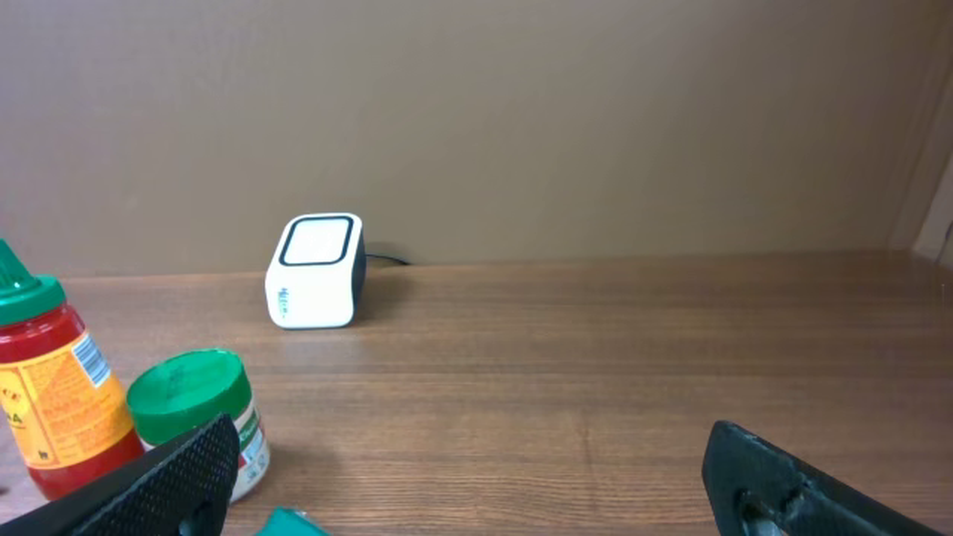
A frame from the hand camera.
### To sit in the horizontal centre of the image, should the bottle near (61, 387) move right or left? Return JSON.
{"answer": "right"}

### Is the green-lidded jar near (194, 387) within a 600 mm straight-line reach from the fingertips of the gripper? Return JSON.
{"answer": true}

